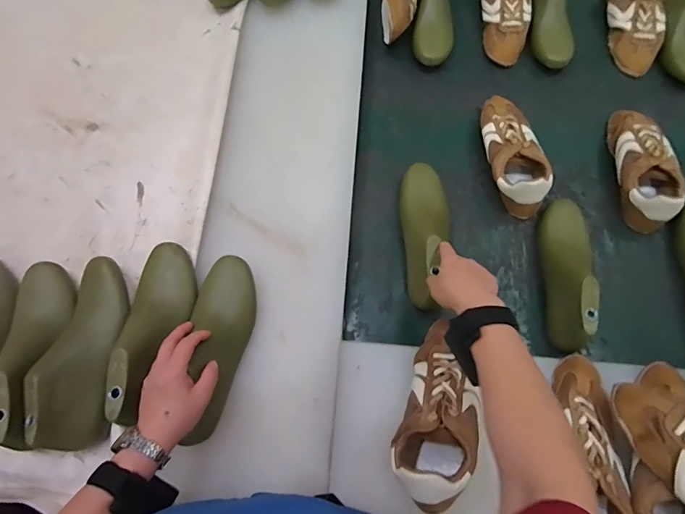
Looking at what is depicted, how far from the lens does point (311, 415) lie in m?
0.560

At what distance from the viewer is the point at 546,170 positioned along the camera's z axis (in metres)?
0.693

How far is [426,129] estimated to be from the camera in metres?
0.780

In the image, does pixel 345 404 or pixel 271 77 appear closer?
pixel 345 404

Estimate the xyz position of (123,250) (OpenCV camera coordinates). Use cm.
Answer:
(-33.4, -0.9, 63.7)

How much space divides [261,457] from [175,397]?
156mm

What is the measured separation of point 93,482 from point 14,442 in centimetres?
16.1

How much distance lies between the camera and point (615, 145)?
0.731m

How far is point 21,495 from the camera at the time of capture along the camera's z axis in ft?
1.781

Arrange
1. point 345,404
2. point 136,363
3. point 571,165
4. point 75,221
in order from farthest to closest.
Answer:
point 571,165
point 75,221
point 345,404
point 136,363

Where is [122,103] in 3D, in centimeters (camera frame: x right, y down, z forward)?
(-40.8, -28.6, 77.6)

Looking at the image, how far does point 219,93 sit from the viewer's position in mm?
739

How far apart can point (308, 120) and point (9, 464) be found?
0.652 m

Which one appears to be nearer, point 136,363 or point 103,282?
point 136,363

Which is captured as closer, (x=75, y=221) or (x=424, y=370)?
(x=424, y=370)

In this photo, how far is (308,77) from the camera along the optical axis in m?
0.756

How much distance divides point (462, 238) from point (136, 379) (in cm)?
52.8

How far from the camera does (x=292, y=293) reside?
619 millimetres

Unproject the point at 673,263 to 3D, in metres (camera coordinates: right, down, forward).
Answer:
(0.535, 0.011, 0.677)

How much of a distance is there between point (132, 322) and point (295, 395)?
0.769 feet

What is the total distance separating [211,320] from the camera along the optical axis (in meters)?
0.560

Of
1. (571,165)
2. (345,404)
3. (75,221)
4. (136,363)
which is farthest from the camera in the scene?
(571,165)

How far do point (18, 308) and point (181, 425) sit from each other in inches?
12.31
